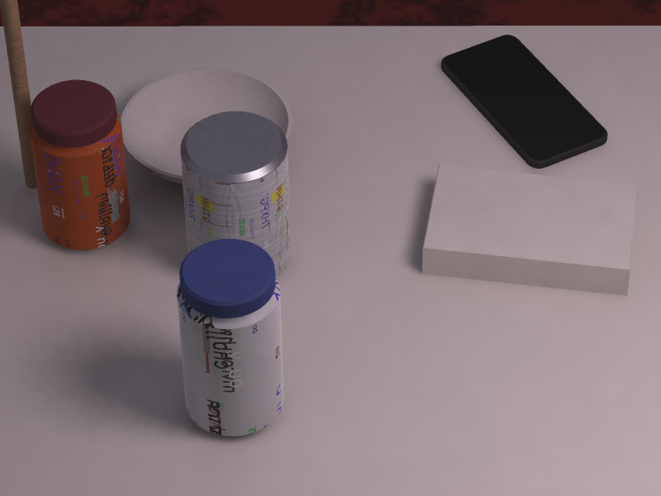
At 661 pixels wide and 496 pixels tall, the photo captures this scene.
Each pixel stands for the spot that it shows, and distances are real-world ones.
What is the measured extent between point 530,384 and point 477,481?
94 millimetres

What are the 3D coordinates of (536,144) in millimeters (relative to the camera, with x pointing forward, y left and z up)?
(1713, -155, 78)

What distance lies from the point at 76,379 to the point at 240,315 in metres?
0.17

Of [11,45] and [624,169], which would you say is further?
[624,169]

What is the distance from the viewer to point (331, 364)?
1.56m

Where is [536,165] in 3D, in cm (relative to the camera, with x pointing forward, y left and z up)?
(170.1, -15.4, 6.2)

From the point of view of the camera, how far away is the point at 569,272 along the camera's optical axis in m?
1.60

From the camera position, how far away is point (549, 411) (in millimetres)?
1531

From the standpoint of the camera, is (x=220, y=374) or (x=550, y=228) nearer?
(x=220, y=374)

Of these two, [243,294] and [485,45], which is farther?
[485,45]

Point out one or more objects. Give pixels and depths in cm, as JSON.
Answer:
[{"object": "jar", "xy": [230, 337], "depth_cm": 144.3}, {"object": "can", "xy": [237, 183], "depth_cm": 154.0}]

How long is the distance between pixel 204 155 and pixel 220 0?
4.775 ft

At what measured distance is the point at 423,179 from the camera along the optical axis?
169.7cm

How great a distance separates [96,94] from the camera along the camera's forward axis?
1.59 metres

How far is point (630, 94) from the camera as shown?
1766 millimetres

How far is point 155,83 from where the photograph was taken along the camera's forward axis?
1.73m

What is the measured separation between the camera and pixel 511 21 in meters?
2.95

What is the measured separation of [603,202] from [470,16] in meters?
1.34
